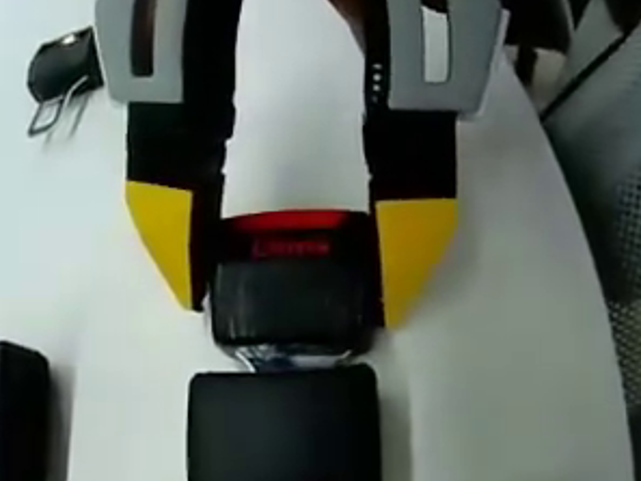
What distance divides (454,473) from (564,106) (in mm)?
166

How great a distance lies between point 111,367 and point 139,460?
3.4 centimetres

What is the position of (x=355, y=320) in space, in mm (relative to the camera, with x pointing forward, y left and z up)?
(124, -10, -22)

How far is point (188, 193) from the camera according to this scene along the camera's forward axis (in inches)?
4.75

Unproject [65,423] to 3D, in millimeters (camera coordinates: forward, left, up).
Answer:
(129, 87, -59)

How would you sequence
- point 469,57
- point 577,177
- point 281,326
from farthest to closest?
point 577,177 → point 281,326 → point 469,57

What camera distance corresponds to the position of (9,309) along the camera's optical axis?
0.154m

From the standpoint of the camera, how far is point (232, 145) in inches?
7.27

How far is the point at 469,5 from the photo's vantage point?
0.089 metres

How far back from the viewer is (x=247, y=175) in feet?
0.576

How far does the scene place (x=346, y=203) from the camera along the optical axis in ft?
0.541

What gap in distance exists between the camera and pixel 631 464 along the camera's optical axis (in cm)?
11.0

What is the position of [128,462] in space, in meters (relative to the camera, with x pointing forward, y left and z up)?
(0.121, 0.060, -0.068)

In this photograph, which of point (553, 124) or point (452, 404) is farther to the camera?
point (553, 124)

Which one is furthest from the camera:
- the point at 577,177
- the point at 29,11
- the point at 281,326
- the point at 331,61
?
the point at 29,11

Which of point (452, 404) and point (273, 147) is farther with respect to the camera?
point (273, 147)

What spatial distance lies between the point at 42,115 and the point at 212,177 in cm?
16.1

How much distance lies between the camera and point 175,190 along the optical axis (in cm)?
12.1

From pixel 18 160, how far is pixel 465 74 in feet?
0.699

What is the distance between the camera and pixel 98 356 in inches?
5.54

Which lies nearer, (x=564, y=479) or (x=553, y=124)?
(x=564, y=479)

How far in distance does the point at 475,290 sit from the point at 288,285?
0.207ft

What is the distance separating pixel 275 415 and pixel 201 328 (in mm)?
50
